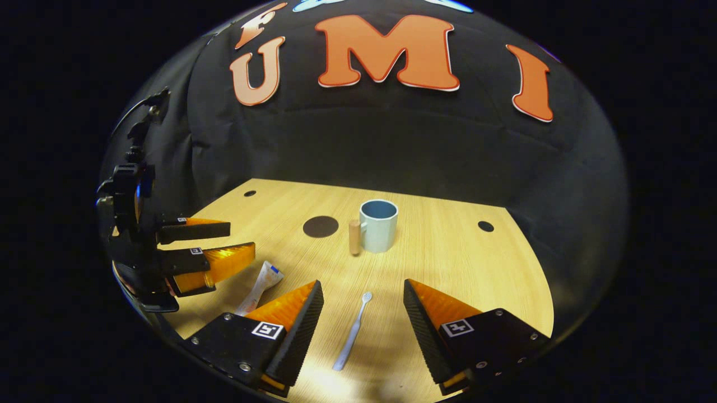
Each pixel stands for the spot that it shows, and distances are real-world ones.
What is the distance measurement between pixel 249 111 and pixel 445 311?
74.5cm

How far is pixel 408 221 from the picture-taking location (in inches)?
17.47

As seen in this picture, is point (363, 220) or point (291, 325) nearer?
point (291, 325)

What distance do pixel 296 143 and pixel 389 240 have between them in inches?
17.80

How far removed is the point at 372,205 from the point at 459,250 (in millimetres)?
228

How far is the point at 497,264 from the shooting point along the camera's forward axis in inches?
11.58

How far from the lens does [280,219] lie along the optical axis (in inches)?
17.75

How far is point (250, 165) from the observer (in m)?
0.664

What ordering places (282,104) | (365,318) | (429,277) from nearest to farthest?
1. (365,318)
2. (429,277)
3. (282,104)

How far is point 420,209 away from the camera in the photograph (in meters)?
0.494

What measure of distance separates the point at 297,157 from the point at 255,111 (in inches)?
10.08

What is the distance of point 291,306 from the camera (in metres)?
0.098

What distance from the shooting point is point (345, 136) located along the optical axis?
477mm

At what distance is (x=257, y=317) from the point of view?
7.8cm

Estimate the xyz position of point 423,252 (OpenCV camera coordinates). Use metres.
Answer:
(0.135, 0.110, 0.351)

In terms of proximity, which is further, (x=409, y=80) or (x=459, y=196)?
(x=459, y=196)

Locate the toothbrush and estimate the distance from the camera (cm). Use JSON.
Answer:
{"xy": [353, 331], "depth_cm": 20.3}

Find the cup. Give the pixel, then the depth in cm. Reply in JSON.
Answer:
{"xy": [378, 225], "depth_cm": 31.2}

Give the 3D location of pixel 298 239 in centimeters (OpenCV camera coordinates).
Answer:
(-13.9, 8.6, 38.3)
